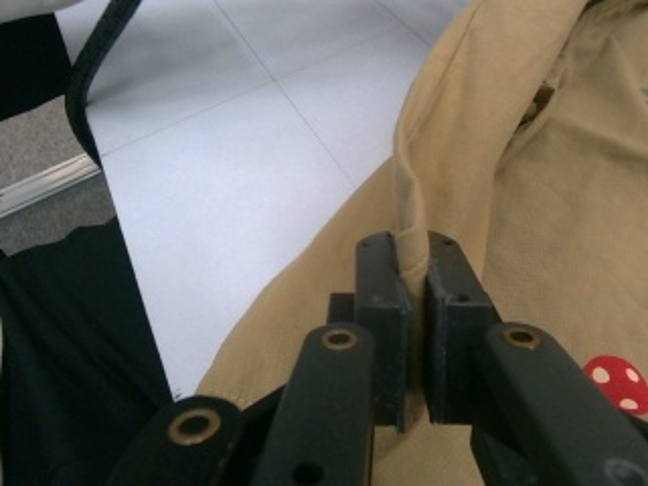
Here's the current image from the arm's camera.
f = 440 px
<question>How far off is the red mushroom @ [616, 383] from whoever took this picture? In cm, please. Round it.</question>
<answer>Relative to the camera, the red mushroom @ [616, 383] sits at a depth of 14 cm.</answer>
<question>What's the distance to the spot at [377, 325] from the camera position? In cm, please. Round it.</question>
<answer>The range from the camera to the spot at [377, 325] is 8 cm.</answer>
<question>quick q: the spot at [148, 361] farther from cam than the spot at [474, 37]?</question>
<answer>yes</answer>
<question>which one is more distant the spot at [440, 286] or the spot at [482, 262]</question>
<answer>Between the spot at [482, 262] and the spot at [440, 286], the one that lies farther from the camera is the spot at [482, 262].</answer>
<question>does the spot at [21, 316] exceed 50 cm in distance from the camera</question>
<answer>no</answer>
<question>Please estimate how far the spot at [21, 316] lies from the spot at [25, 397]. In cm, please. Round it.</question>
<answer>The vector from the spot at [21, 316] to the spot at [25, 397] has a length of 6 cm.</answer>
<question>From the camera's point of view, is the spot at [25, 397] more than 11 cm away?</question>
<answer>yes</answer>
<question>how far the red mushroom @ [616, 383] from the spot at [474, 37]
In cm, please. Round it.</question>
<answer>The vector from the red mushroom @ [616, 383] to the spot at [474, 37] has a length of 13 cm.</answer>
